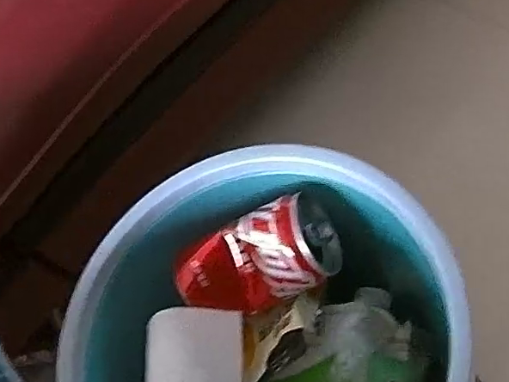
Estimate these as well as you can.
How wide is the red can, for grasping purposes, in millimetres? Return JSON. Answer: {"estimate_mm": 55}
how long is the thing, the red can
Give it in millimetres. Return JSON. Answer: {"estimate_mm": 102}
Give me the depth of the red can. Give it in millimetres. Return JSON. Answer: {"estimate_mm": 293}
